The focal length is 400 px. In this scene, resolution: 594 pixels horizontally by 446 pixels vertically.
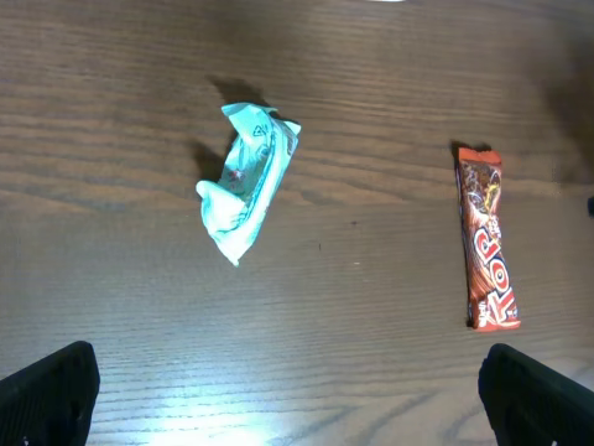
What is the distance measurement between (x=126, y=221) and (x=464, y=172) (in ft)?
1.024

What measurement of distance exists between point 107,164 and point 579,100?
483mm

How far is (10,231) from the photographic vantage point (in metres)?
0.281

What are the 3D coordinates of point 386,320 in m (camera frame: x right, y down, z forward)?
(0.081, 0.089, 0.369)

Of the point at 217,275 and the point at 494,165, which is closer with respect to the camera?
the point at 217,275

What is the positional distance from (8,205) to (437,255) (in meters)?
0.360

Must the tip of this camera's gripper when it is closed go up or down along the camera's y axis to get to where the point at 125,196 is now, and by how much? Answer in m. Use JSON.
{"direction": "up", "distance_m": 0.054}

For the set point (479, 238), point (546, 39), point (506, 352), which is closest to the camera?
point (506, 352)

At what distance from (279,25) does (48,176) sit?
0.727 feet

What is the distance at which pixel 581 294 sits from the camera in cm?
43.9

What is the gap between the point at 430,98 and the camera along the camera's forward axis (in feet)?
1.270

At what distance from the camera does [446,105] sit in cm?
39.2

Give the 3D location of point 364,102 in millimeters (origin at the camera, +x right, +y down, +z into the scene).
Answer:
(61, -109, 367)

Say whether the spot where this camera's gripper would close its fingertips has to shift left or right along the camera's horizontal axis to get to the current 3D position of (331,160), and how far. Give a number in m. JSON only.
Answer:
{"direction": "right", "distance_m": 0.033}

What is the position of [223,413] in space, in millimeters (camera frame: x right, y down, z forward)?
(-60, 155, 324)

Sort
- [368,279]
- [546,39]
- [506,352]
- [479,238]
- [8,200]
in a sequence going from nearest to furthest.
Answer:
[506,352] < [8,200] < [368,279] < [479,238] < [546,39]

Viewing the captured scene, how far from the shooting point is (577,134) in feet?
1.447

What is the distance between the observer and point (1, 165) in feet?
0.921

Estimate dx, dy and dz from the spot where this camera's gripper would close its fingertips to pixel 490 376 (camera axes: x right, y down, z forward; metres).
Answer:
(0.048, 0.001, -0.002)

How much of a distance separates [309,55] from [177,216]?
7.08 inches

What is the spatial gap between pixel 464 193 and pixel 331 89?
165mm

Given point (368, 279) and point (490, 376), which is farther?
point (368, 279)

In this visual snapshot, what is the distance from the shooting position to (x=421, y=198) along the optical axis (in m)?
0.382

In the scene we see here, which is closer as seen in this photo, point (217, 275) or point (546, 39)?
point (217, 275)

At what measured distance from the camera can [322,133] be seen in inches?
13.93

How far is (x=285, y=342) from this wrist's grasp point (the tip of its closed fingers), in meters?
0.254

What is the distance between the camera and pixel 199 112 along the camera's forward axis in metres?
0.323
